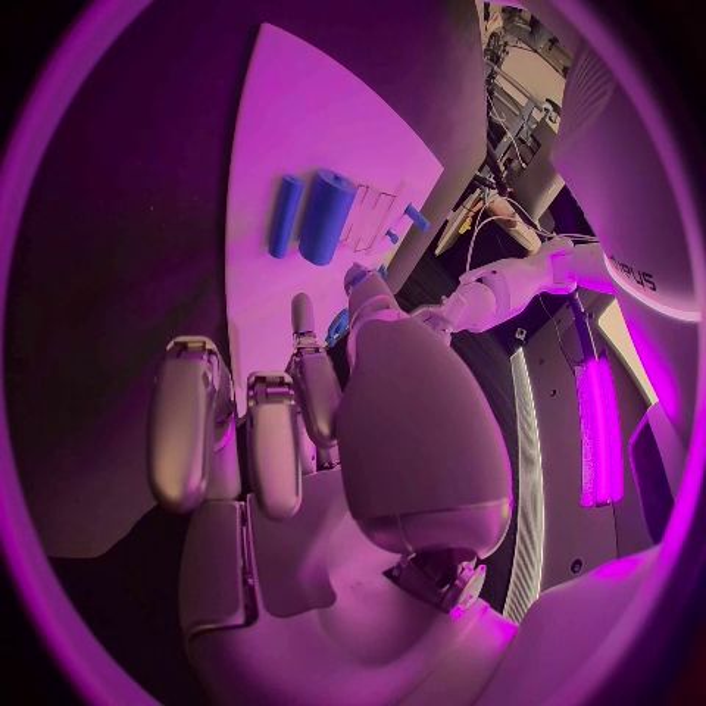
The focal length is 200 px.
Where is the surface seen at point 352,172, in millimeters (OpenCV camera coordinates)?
(4, -131, 152)

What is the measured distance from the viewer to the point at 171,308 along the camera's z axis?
10.0 centimetres

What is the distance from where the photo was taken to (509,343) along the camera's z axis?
8.810ft

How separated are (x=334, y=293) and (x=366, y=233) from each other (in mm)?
111

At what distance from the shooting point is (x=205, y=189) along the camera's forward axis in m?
0.077

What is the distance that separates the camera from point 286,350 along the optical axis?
30.3cm

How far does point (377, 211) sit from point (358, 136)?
7.8cm

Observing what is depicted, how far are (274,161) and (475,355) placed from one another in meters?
2.462

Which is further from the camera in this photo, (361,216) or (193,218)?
(361,216)

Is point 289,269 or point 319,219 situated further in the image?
point 289,269

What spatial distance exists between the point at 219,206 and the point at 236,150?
0.029 meters

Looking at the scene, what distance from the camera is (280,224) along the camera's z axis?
0.396ft

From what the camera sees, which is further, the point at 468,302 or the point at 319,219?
the point at 468,302

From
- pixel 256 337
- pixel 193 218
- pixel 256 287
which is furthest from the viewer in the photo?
pixel 256 337

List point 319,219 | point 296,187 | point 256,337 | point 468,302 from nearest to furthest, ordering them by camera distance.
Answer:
point 296,187
point 319,219
point 256,337
point 468,302

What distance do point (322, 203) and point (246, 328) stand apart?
124 millimetres

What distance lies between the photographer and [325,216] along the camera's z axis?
132 millimetres

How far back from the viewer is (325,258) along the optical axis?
15.8cm

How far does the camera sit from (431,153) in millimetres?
224

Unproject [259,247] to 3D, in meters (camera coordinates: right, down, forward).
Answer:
(-0.068, -0.064, 0.136)

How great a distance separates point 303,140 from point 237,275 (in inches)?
3.62

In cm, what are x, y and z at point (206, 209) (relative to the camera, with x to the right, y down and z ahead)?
(-8.1, -6.6, 8.6)

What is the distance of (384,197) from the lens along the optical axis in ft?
0.607
